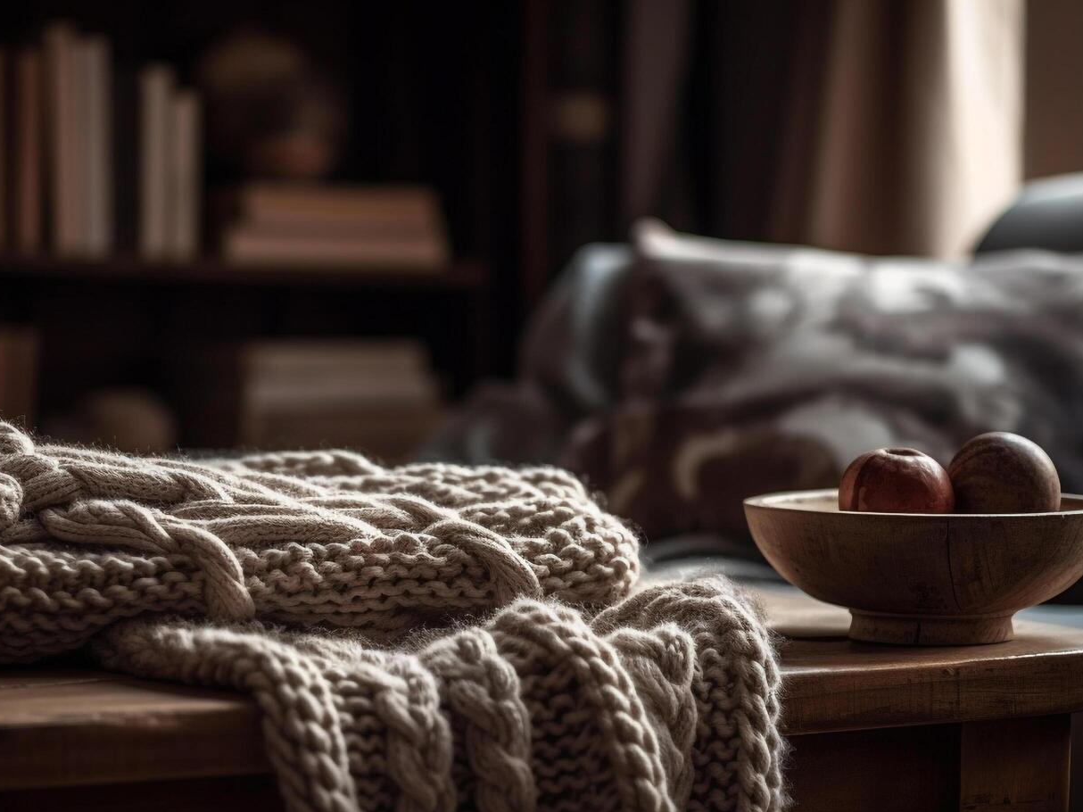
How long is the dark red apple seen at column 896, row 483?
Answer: 0.2 ft
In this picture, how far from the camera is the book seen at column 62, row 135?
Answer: 7.2 ft
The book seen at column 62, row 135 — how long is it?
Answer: 0.8 ft
